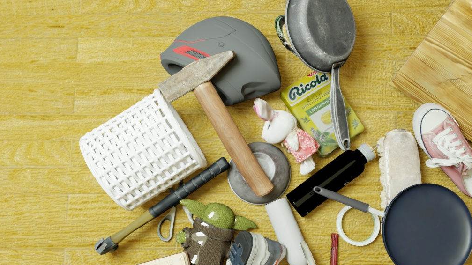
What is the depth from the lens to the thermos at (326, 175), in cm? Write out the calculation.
Opposite edges: (293, 207), (372, 148)
Actual size across the line of sight ≈ 21.5 cm
Size in the image = √((372 - 293)² + (207 - 148)²) = 99 px
Focal length ≈ 430 px
Distance = focal length · actual size / size in the image = 430 · 21.5 / 99 = 93.4 cm
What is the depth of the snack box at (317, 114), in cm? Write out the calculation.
Opposite edges: (296, 81), (338, 147)
Actual size across the line of sight ≈ 17.6 cm
Size in the image = √((338 - 296)² + (147 - 81)²) = 78 px
Distance = focal length · actual size / size in the image = 430 · 17.6 / 78 = 97.0 cm
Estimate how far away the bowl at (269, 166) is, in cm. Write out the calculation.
Opposite edges: (259, 141), (259, 205)
Actual size across the line of sight ≈ 14.0 cm
Size in the image = 205 - 141 = 64 px
Distance = focal length · actual size / size in the image = 430 · 14.0 / 64 = 94.1 cm
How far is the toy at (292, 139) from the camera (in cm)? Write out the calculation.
Opposite edges: (253, 107), (314, 164)
Actual size across the line of sight ≈ 18.1 cm
Size in the image = √((314 - 253)² + (164 - 107)²) = 83 px
Distance = focal length · actual size / size in the image = 430 · 18.1 / 83 = 93.8 cm
